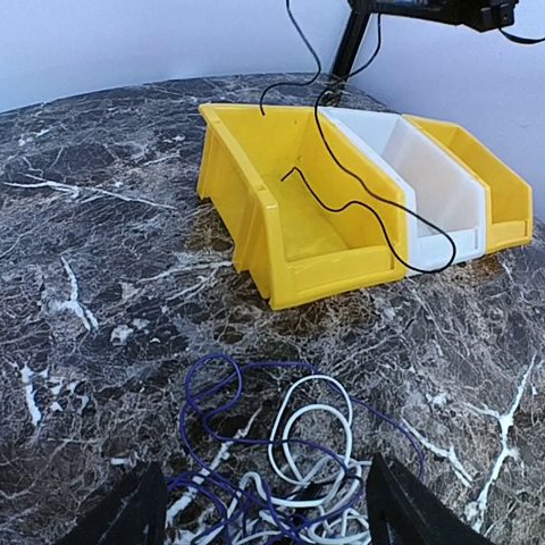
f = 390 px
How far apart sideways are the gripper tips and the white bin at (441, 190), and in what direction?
My estimate is 0.183m right.
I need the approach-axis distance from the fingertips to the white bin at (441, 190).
About 0.306m along the axis.
